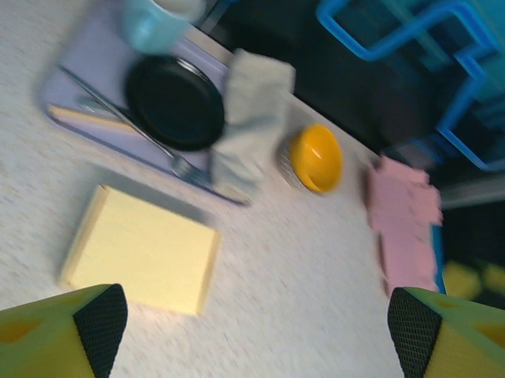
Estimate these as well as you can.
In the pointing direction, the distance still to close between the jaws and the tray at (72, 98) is 296 millimeters.
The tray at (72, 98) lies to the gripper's left.
